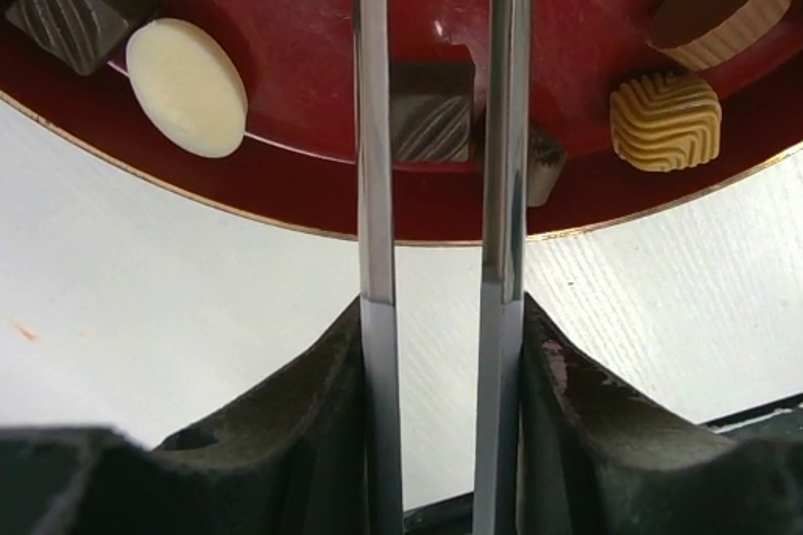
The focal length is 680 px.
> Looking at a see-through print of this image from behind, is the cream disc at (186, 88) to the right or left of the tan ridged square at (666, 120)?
right
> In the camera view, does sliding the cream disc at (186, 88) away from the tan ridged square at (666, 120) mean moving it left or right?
left
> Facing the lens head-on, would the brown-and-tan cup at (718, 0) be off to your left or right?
left
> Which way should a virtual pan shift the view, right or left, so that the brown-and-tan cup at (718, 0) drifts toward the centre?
right
